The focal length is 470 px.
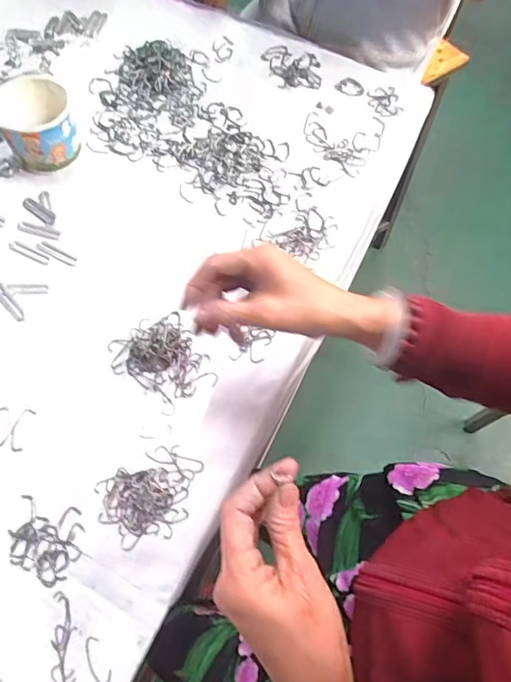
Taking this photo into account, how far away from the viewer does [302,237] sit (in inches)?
22.63

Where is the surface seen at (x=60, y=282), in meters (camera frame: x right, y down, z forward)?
(-0.222, -0.066, 0.537)

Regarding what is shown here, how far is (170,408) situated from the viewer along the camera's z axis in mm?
475

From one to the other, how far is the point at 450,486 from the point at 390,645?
186mm

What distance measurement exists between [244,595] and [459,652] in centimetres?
19.7

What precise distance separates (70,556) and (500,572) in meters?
0.339

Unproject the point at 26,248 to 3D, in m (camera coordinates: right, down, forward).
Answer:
(-0.268, -0.107, 0.554)

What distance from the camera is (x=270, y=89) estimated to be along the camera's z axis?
687 millimetres

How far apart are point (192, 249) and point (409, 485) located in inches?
14.17

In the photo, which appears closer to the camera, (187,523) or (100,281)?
(187,523)

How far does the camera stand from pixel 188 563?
0.414 meters

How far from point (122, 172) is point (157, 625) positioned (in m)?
0.514

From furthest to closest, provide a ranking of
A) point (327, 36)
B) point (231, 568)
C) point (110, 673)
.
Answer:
point (327, 36) > point (110, 673) > point (231, 568)

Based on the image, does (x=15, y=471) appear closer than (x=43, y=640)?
No

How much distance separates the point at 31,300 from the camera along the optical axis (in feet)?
1.725

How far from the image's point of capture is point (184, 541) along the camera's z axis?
420 mm

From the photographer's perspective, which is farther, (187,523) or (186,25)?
(186,25)

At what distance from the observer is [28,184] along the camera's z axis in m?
0.599

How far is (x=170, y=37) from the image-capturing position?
0.703m

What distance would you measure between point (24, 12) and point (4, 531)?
76.8 centimetres

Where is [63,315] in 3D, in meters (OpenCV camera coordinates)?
(-0.211, -0.028, 0.518)

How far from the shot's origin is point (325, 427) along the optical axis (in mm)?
1292

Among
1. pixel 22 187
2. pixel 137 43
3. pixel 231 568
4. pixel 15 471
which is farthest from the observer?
pixel 137 43
